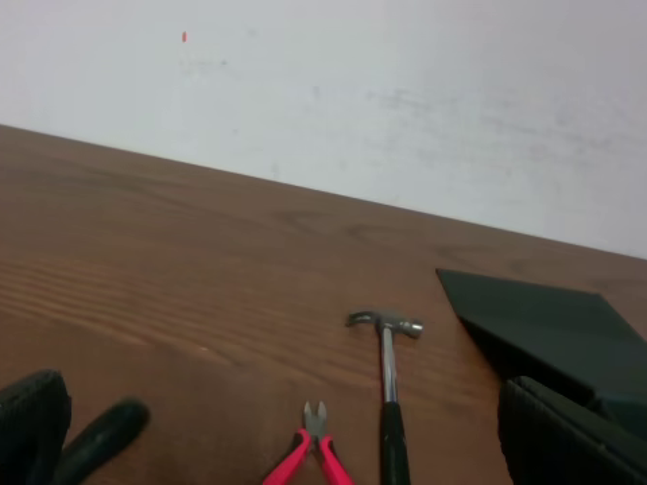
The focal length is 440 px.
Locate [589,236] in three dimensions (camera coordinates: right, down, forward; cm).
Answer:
(37.2, -0.8, 64.3)

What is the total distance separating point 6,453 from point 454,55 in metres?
0.572

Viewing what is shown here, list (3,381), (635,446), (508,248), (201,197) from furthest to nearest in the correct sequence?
1. (508,248)
2. (201,197)
3. (3,381)
4. (635,446)

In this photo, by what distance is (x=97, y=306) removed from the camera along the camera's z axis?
33.3 centimetres

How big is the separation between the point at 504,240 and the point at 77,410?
20.71 inches

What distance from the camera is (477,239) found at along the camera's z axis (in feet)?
1.913

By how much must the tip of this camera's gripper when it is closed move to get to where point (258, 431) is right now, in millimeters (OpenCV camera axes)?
(-33, 86, 178)

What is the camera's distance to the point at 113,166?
1.811ft

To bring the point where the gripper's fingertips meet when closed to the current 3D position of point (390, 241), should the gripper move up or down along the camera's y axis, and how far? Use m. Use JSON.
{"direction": "up", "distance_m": 0.035}

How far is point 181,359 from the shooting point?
0.308 meters

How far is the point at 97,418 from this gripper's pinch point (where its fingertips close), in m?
0.218

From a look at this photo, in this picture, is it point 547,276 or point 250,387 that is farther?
point 547,276

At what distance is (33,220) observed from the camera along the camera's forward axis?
1.348 feet

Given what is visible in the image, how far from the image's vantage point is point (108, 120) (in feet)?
1.948

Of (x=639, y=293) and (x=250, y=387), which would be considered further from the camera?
(x=639, y=293)

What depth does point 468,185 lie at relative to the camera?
0.613 meters

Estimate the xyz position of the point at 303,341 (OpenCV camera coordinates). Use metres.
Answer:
(-0.016, 0.080, 0.352)

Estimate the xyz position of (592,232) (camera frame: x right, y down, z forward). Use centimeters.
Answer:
(37.4, -1.4, 64.1)

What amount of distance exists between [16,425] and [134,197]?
18.07 inches

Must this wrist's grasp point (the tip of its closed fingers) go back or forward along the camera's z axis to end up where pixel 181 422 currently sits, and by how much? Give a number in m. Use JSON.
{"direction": "forward", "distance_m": 0.171}

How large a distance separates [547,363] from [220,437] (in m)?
0.220

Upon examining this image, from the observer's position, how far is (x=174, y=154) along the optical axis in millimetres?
613

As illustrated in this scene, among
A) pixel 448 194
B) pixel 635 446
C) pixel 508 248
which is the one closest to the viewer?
pixel 635 446

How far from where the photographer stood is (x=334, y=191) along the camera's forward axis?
0.626 m

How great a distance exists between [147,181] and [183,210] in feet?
0.285

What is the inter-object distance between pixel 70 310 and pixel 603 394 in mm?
362

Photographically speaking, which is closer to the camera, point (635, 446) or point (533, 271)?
point (635, 446)
